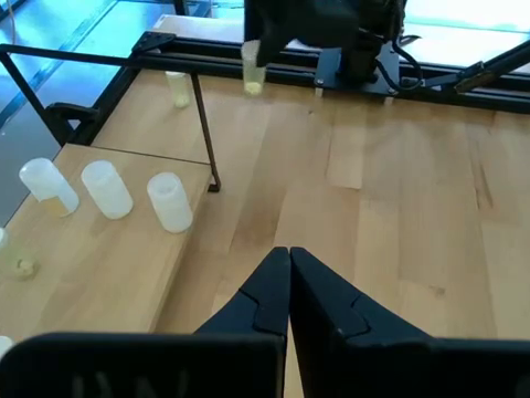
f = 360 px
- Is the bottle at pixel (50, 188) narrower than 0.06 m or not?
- Yes
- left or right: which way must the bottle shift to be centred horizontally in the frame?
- Right
